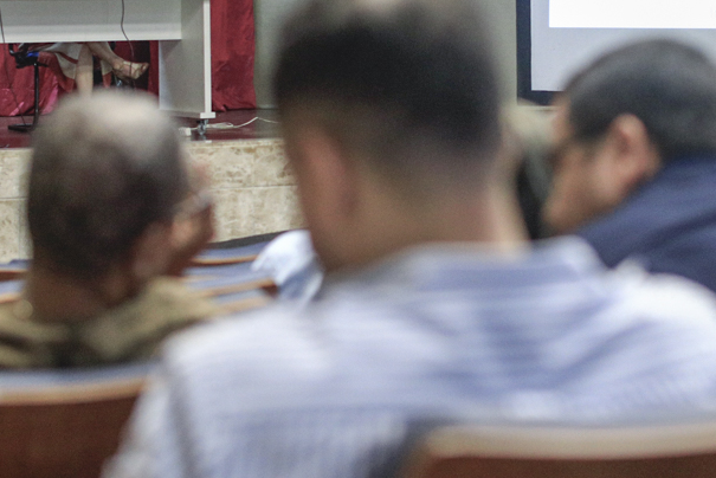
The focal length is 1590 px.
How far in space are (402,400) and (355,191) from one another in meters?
0.17

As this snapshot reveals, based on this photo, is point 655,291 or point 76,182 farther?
point 76,182

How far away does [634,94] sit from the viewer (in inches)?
64.0

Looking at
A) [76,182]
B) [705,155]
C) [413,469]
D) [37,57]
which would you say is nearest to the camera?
[413,469]

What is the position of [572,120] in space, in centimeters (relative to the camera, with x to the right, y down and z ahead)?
(23, -13, 169)

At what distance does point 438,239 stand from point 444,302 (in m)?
0.08

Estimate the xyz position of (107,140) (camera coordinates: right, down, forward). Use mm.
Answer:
(-208, -82, 1317)

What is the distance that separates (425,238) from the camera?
1.02m

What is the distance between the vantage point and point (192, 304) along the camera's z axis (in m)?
1.43

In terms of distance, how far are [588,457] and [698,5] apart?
8.33 meters

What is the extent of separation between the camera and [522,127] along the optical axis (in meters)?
2.26

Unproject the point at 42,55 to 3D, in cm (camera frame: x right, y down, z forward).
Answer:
(-153, -89, 767)

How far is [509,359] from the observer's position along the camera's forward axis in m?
0.98

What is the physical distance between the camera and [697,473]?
911 mm

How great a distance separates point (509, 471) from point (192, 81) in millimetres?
6783

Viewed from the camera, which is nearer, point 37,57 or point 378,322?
point 378,322

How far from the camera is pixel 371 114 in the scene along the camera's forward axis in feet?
3.35

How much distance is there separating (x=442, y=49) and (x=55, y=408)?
1.53 feet

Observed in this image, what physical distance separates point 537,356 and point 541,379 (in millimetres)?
15

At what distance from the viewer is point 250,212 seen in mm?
7076

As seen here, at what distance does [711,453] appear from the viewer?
91 cm

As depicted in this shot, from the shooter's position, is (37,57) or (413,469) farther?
(37,57)

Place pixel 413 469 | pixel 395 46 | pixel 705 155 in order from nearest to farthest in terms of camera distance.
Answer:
pixel 413 469
pixel 395 46
pixel 705 155
